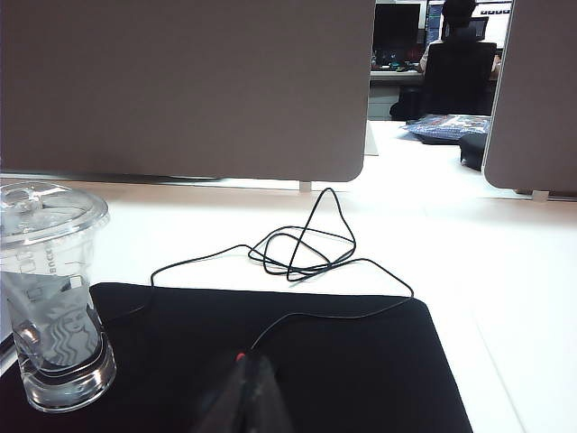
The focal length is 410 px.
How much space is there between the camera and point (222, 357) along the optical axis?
345mm

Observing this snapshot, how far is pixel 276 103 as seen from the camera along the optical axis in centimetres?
68.0

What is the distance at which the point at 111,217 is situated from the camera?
63.4 centimetres

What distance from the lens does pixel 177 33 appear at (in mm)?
653

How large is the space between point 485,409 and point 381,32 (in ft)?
12.34

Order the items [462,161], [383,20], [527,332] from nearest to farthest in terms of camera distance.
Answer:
[527,332] < [462,161] < [383,20]

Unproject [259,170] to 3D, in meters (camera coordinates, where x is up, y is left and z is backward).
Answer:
(0.081, 0.062, -0.735)

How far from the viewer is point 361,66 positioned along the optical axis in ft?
2.10

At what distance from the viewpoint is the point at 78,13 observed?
65.9 centimetres

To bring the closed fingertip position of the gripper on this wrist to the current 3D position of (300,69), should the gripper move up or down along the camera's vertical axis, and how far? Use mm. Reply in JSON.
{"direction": "up", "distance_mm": 270}

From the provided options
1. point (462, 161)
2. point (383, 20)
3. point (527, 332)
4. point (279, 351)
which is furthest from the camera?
point (383, 20)

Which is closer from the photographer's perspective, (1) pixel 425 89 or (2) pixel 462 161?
(2) pixel 462 161

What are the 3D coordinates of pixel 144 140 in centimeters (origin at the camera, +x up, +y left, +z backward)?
(13.4, 26.7, -73.8)

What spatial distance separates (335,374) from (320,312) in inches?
3.24

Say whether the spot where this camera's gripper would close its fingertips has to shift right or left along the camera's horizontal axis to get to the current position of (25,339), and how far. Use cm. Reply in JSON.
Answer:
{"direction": "left", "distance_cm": 16.6}

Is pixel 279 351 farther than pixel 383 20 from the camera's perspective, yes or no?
No

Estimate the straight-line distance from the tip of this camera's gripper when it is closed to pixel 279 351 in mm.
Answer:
269

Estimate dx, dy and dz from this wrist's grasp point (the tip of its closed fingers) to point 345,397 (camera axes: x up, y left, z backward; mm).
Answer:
(-99, -48, -213)

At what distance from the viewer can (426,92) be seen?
3034 mm

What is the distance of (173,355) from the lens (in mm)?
347

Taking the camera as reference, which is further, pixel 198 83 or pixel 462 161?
pixel 462 161

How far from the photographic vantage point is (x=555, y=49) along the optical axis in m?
0.60

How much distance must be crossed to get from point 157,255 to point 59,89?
1.334ft

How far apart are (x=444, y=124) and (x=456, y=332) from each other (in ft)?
2.96

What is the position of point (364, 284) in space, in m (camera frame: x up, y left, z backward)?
(-0.078, -0.080, -0.460)

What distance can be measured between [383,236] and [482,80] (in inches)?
111.90

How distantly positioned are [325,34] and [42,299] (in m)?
0.54
